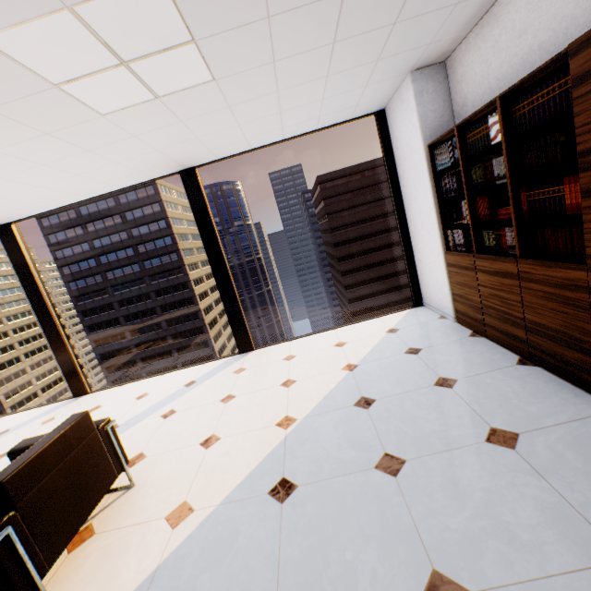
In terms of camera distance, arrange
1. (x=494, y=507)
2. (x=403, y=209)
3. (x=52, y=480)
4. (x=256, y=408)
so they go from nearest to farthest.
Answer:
1. (x=494, y=507)
2. (x=52, y=480)
3. (x=256, y=408)
4. (x=403, y=209)

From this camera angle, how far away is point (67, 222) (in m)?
61.3

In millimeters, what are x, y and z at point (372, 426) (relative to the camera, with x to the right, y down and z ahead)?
(623, 1056, 2389)

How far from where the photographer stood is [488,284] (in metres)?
2.90

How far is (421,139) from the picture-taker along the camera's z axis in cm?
345

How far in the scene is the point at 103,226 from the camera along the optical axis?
61.5m

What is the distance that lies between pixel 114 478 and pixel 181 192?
79856 millimetres

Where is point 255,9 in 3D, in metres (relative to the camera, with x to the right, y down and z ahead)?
(-0.25, -1.76, 1.82)

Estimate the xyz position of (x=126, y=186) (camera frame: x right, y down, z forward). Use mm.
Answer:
(-2547, -1631, 4441)

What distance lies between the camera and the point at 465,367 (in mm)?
2824

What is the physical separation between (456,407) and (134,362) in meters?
76.6

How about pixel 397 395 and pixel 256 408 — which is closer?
pixel 397 395

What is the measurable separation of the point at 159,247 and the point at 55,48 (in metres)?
67.0

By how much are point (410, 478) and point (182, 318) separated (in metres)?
68.5

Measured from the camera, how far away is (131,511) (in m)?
2.21

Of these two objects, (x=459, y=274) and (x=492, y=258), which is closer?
(x=492, y=258)

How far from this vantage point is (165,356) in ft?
220

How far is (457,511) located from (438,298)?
3.06 metres

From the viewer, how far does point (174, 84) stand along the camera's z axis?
7.64ft

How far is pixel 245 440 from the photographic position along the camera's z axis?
267 centimetres

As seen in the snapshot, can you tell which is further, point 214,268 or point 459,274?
point 214,268

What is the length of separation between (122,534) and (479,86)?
4812 millimetres

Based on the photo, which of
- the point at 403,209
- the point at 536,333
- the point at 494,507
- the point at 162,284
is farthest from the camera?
the point at 162,284
